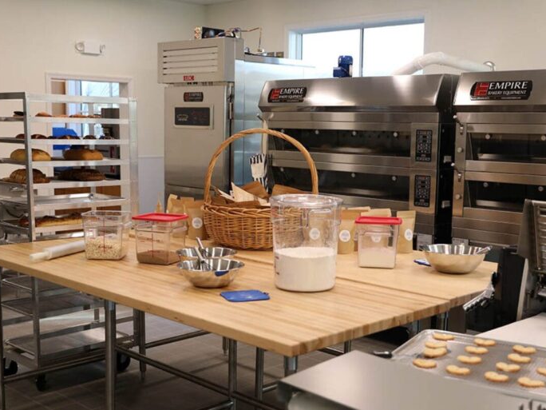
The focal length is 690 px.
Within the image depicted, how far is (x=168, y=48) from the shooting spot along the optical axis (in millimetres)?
5519

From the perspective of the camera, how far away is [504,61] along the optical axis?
17.6 ft

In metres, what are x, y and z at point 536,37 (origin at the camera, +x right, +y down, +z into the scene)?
(1.95, -1.23, 5.13)

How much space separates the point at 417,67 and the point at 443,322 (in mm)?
3099

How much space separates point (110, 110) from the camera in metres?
6.99

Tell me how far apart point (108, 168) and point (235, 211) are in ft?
18.1

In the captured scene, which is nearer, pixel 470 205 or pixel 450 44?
pixel 470 205

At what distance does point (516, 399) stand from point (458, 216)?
2.95 meters

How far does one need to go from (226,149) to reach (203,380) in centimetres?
253

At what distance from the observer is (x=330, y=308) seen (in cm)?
199

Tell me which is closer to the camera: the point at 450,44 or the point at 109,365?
the point at 109,365

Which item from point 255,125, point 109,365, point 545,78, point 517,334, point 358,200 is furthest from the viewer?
point 255,125

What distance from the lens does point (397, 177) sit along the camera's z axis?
4411mm

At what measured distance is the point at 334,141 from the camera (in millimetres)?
4708

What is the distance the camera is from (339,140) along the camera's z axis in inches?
184

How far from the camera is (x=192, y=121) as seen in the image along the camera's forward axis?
17.7ft

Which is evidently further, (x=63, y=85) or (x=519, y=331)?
(x=63, y=85)

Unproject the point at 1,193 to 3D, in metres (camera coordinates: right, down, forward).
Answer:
(-1.57, -0.06, 4.01)

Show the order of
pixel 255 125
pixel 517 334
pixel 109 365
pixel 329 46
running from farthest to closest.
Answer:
pixel 329 46 > pixel 255 125 > pixel 109 365 > pixel 517 334

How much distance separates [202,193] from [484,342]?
3887mm

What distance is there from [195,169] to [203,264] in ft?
10.4

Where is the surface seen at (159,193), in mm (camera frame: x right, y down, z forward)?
(-1287, -136, 7858)

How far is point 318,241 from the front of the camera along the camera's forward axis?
87.9 inches
